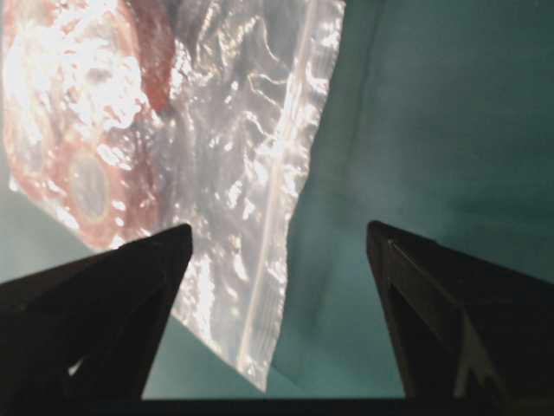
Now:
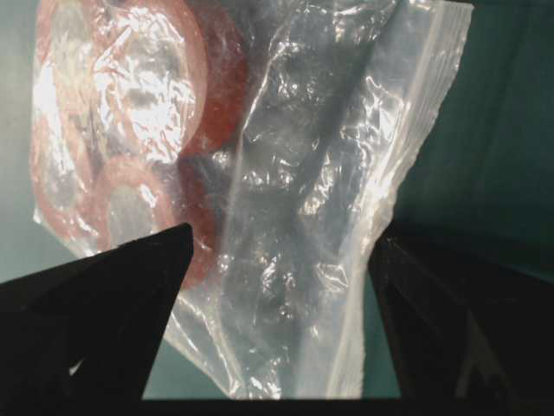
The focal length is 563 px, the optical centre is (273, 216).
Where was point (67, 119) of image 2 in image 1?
[34, 96]
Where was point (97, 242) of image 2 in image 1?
[65, 200]
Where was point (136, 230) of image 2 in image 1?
[96, 188]
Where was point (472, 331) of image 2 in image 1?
on the gripper
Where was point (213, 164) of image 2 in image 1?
[152, 126]
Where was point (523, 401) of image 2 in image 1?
on the gripper
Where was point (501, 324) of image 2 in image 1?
on the gripper
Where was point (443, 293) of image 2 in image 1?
on the gripper
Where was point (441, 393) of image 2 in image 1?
on the gripper
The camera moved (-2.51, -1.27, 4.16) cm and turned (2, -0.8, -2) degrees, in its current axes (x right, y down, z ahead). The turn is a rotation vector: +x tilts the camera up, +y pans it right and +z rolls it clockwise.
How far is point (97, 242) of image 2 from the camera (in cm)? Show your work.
Same point in image 1: (65, 200)
Lens distortion: small
Corrected for the turn = (65, 200) rotated by (-2, 0.8, 2) degrees = (74, 213)
Parallax in y = 213 - 242 = -29 px
Pixels from centre = 213 - 216 = -3 px
Depth = (focal length * move down - pixels from centre * move ahead) / parallax = (563 * (-1.27) - (-3) * 4.16) / (-29) = (-715.01 - (-12.48)) / (-29) = -702.53 / (-29) = 24.2 cm
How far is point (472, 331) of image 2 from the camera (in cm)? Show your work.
Same point in image 1: it moves with the camera, so can't triangulate
Depth: about 9.3 cm
